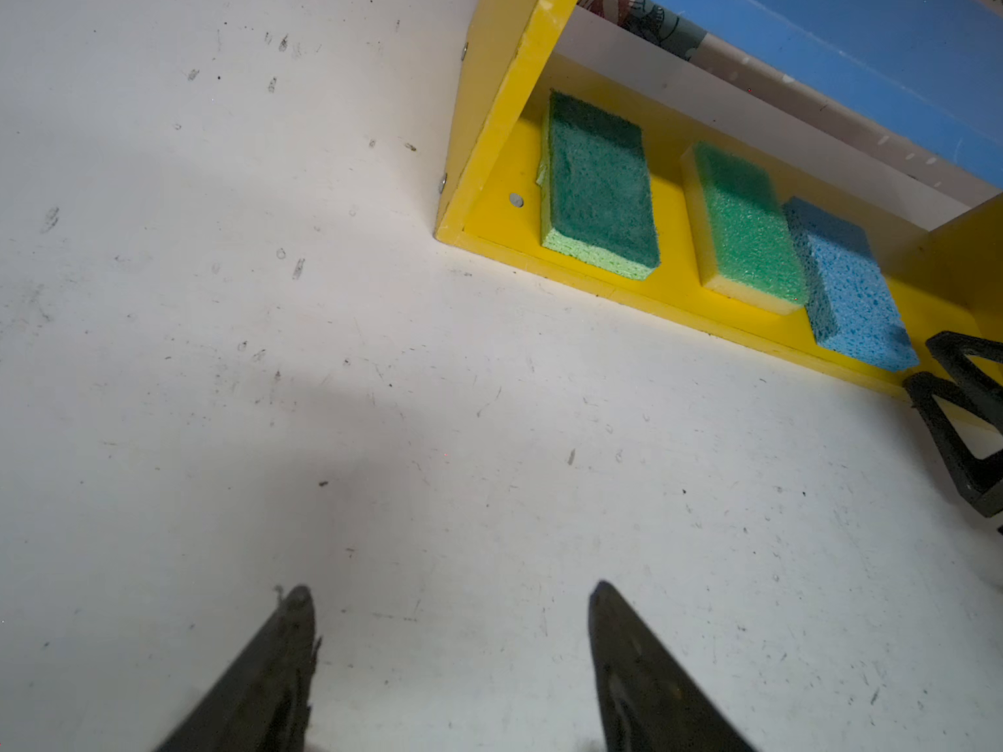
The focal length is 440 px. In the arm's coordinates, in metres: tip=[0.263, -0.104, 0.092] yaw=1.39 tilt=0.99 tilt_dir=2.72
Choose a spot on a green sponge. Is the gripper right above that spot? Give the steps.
Green sponge: at (598, 225)
Where the gripper would land: (373, 599)
Gap right in the picture ≈ 0.106 m
Gap up in the picture ≈ 0.175 m
Picture right, in the arm's axes = (cos(yaw), sin(yaw)) = (cos(1.39), sin(1.39)) = (0.180, 0.984)
Picture up, in the arm's axes = (-sin(yaw), cos(yaw)) = (-0.984, 0.180)
Move = gap right · picture right + gap up · picture up = 0.106 · (0.180, 0.984) + 0.175 · (-0.984, 0.180) = (-0.153, 0.136) m
New position = tip + move = (0.263, -0.104) + (-0.153, 0.136) = (0.110, 0.032) m
Length of the move = √((-0.153)² + 0.136²) = 0.205 m
Lined up (within 0.02 m)? 0.205 ≥ 0.02, so no
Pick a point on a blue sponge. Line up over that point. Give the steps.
Blue sponge: at (855, 318)
Where the gripper would land: (373, 599)
Gap right in the picture ≈ 0.314 m
Gap up in the picture ≈ 0.160 m
Picture right, in the arm's axes = (cos(yaw), sin(yaw)) = (cos(1.39), sin(1.39)) = (0.180, 0.984)
Picture up, in the arm's axes = (-sin(yaw), cos(yaw)) = (-0.984, 0.180)
Move = gap right · picture right + gap up · picture up = 0.314 · (0.180, 0.984) + 0.160 · (-0.984, 0.180) = (-0.101, 0.338) m
New position = tip + move = (0.263, -0.104) + (-0.101, 0.338) = (0.162, 0.234) m
Length of the move = √((-0.101)² + 0.338²) = 0.353 m
Lined up already (within 0.02 m)? 0.353 ≥ 0.02, so no
